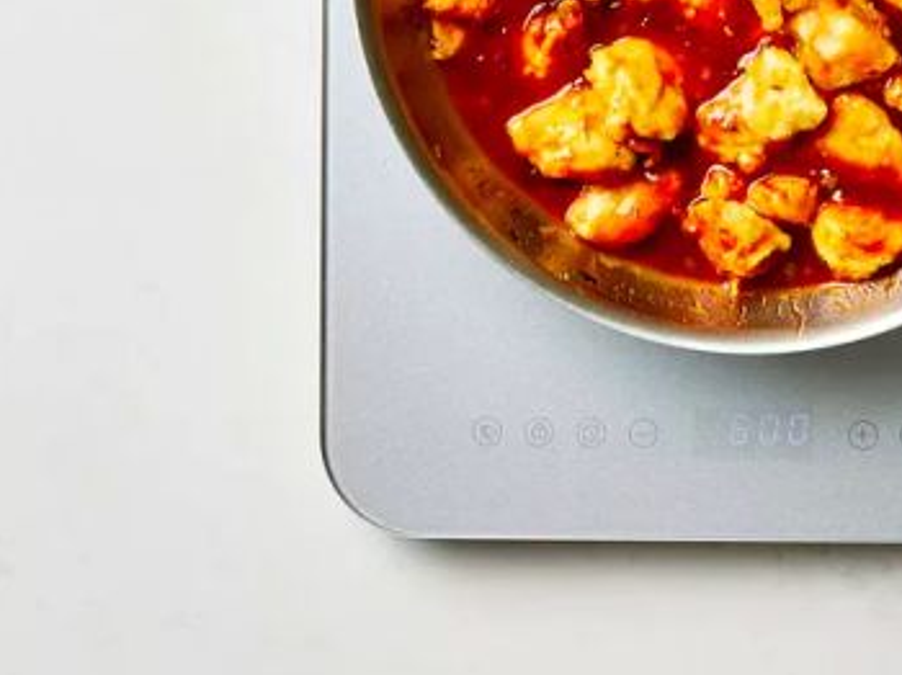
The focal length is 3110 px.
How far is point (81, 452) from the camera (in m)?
1.105
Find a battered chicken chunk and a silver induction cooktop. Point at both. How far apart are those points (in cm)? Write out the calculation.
Battered chicken chunk: pixel (604, 112), depth: about 102.7 cm
Silver induction cooktop: pixel (702, 423), depth: about 108.1 cm
Gap across the image: about 11.5 cm
Depth gap = 108.1 - 102.7 = 5.4 cm
Straight-line distance = sqrt(gap across the image^2 + depth gap^2) = sqrt(11.5^2 + 5.4^2) = 12.7 cm
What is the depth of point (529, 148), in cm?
103.8
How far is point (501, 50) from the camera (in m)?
1.041
